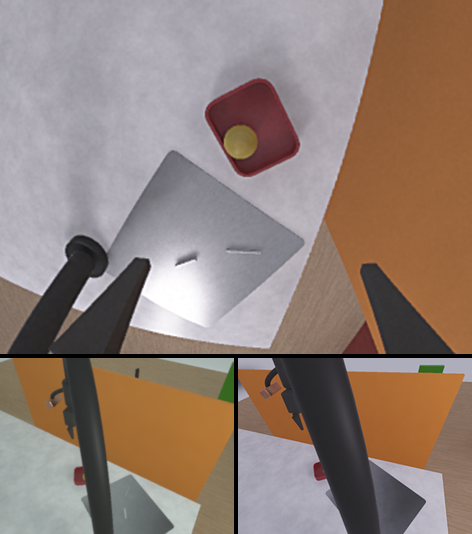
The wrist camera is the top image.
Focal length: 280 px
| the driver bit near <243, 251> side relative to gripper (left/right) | left |
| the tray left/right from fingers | 0.3cm right |
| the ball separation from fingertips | 23.1cm |
